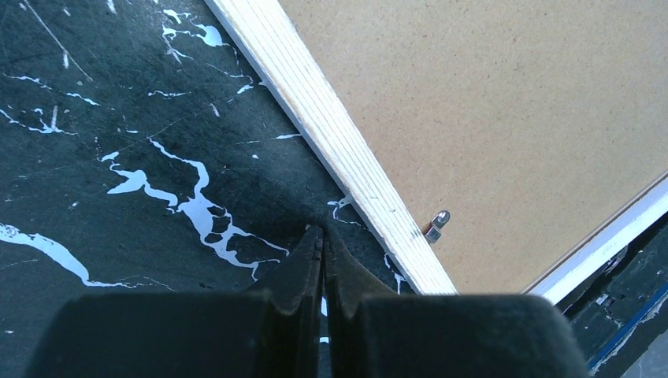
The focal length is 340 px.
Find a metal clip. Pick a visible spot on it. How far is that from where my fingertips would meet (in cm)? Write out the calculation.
Where the fingertips would meet: pixel (322, 232), depth ≈ 14.9 cm
Metal clip: pixel (432, 230), depth ≈ 16.2 cm
Ahead = object depth - fingertip depth = 16.2 - 14.9 = 1.3 cm
Right of the fingertips ≈ 5.2 cm
Down from the fingertips ≈ 0.0 cm
Straight-line distance = √(ahead² + right² + down²) = √(1.3² + 5.2² + 0.0²) = 5.4 cm
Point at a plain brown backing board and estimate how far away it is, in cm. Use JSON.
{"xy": [502, 94], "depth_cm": 14.7}
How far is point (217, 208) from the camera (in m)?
0.132
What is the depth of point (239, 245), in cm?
14.0
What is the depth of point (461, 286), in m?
0.182
